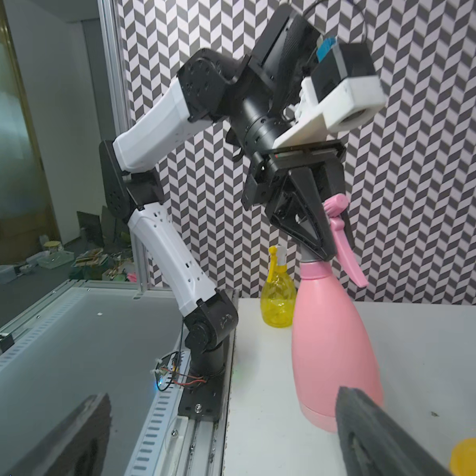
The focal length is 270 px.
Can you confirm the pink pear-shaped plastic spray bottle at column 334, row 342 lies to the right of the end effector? Yes
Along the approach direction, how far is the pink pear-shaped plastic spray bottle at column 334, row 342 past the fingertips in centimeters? 12.1 cm
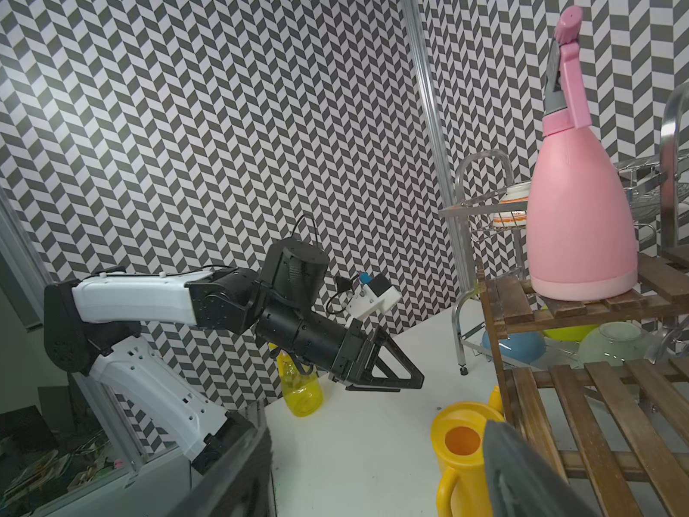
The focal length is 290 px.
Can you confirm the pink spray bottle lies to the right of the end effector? Yes
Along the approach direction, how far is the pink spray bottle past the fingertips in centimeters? 16.3 cm
